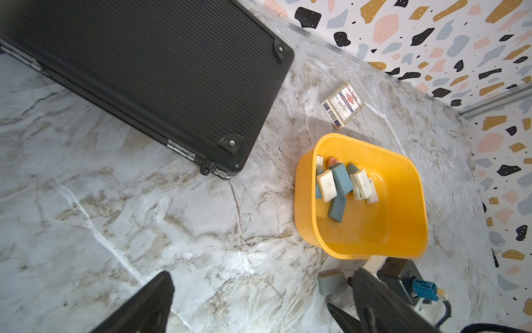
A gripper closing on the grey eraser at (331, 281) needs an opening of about 1.1 inches.
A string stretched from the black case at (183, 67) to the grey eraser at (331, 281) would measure 13.4 inches.
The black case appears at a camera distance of 8.2 inches.
